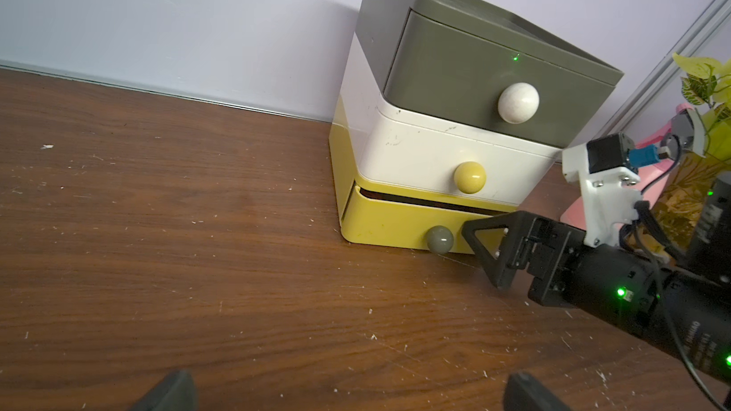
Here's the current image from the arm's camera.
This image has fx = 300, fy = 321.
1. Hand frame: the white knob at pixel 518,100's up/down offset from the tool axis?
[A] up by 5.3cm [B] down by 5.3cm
[A] up by 5.3cm
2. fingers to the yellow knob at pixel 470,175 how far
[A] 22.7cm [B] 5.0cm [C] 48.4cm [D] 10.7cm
[A] 22.7cm
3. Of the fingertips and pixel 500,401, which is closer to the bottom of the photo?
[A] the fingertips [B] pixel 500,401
[B] pixel 500,401
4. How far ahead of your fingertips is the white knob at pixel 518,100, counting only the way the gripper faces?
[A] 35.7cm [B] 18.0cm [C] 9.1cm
[B] 18.0cm
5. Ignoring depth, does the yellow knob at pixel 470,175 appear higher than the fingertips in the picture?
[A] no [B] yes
[B] yes
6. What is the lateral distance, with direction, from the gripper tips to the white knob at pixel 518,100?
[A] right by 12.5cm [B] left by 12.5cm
[A] right by 12.5cm
